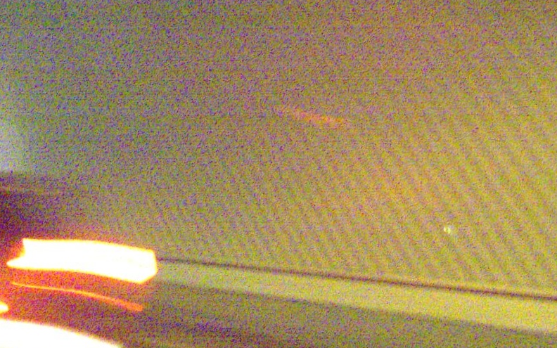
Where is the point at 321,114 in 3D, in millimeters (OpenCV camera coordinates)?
(359, -506, 6343)

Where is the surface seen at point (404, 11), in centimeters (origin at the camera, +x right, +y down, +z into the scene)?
(98, -127, 590)

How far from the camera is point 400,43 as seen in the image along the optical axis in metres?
5.94

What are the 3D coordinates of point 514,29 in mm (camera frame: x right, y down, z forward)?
(1680, -1024, 5489)

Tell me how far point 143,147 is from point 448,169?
3211 mm

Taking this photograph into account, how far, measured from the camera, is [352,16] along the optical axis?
6.14m

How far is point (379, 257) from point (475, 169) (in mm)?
1032

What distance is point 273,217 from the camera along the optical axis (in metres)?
6.53

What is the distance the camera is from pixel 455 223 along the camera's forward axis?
5760 millimetres

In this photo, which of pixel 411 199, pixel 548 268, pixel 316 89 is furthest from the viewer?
pixel 316 89

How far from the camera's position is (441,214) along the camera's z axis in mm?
5836

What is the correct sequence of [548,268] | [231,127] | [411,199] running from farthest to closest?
[231,127] > [411,199] > [548,268]

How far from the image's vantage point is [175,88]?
7171 millimetres

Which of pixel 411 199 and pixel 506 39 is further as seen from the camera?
pixel 411 199

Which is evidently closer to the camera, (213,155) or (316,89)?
(316,89)

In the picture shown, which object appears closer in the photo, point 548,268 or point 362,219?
point 548,268

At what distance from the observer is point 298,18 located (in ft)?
20.8

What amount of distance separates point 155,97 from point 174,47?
1.81ft

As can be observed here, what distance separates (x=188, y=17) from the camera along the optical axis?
7.05 m

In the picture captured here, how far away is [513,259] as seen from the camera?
5.59 meters

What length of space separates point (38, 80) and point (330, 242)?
4220 mm

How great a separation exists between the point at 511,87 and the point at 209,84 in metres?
2.77

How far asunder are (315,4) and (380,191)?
5.55 feet
